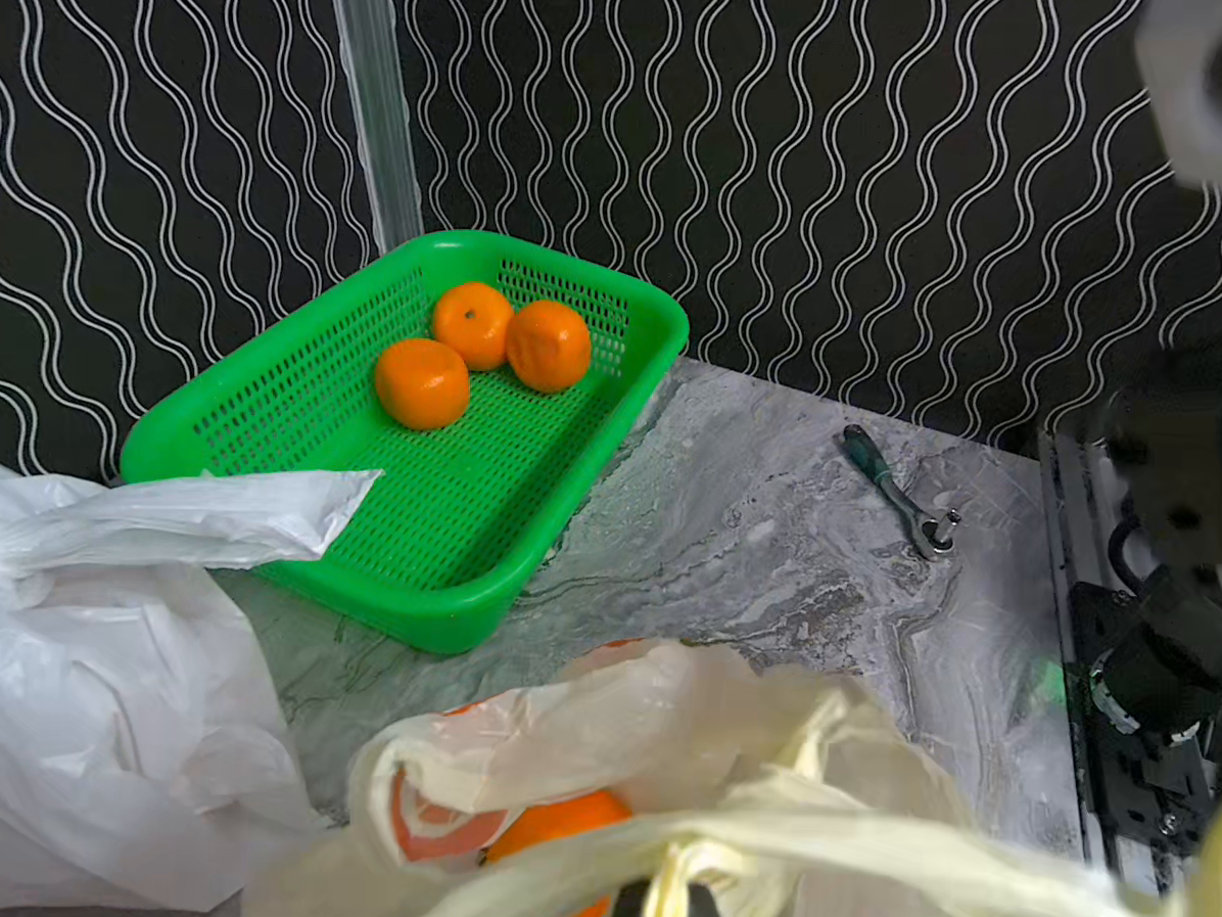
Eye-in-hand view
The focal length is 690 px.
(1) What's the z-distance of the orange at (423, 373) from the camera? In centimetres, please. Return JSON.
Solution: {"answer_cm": 56.9}
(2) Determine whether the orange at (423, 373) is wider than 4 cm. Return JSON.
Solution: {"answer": true}
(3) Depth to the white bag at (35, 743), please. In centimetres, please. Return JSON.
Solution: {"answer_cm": 25.1}
